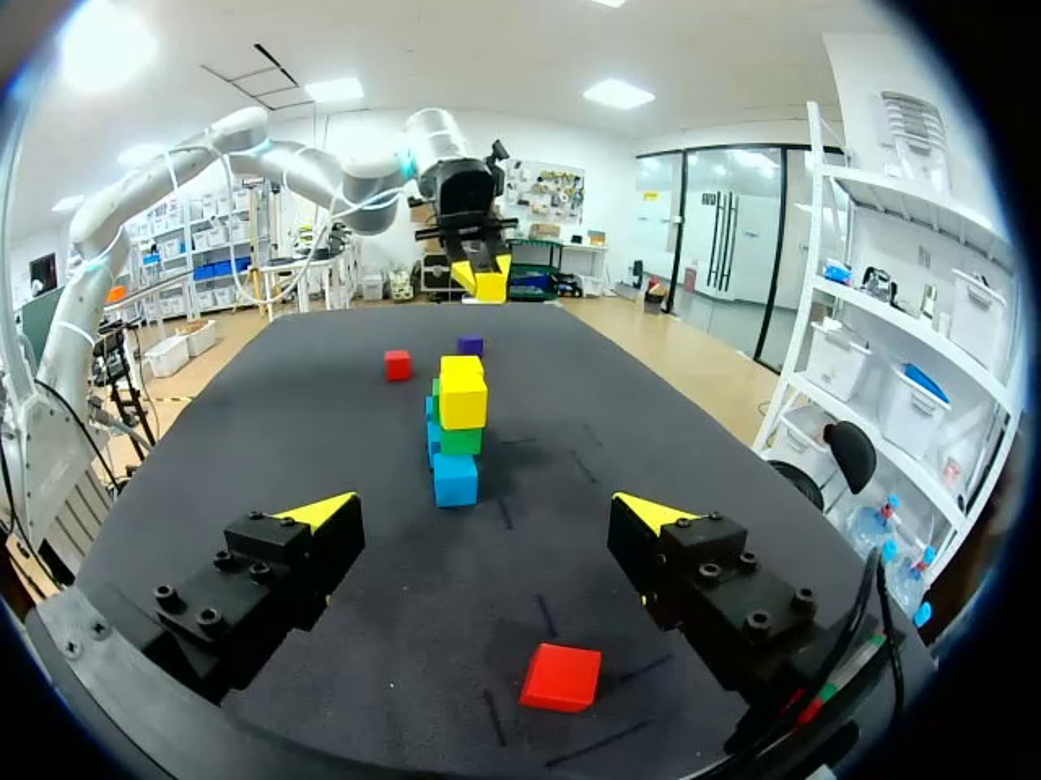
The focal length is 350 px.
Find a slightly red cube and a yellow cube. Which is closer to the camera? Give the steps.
Slightly red cube: at (558, 665), depth ≈ 11.3 cm
Yellow cube: at (464, 390), depth ≈ 22.6 cm
Comparison: 11.3 < 22.6
Answer: slightly red cube
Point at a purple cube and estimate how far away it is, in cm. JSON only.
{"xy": [472, 345], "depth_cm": 49.8}
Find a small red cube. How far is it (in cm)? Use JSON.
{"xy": [399, 361], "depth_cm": 42.1}
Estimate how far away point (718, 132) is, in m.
2.566
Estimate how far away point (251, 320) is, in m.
3.123
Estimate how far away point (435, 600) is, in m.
0.171
